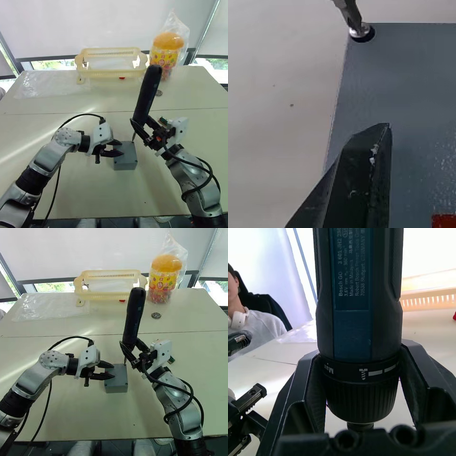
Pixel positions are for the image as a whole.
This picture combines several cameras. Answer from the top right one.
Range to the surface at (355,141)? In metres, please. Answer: roughly 0.085 m
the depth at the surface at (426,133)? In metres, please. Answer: roughly 0.103 m
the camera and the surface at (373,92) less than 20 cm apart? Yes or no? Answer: yes
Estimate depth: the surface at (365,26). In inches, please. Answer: roughly 4.8 in
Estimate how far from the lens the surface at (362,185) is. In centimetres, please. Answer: roughly 6.9 cm
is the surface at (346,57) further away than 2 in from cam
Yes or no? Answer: yes
